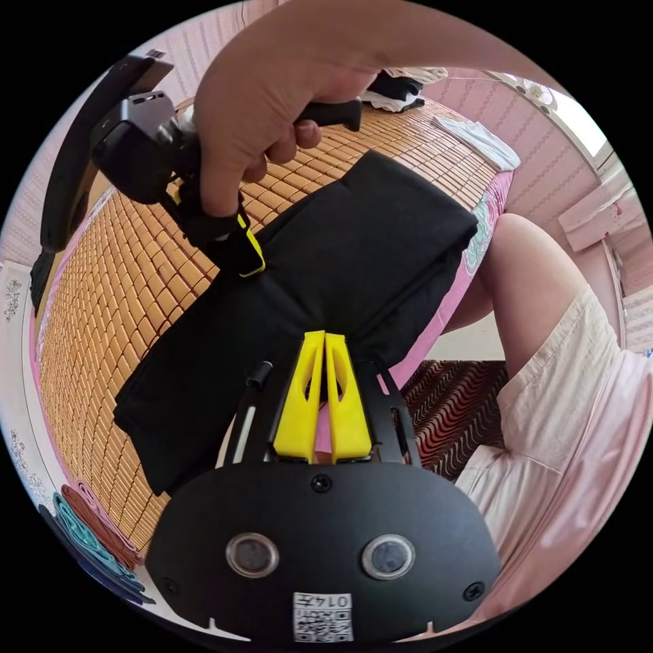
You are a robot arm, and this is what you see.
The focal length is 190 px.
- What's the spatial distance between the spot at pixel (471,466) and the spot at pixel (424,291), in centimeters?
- Best guess: 26 cm.
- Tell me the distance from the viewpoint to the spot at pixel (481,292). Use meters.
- Its depth is about 0.40 m.
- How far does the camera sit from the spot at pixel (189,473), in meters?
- That's 0.17 m.
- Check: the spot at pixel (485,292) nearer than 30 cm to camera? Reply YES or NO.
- NO
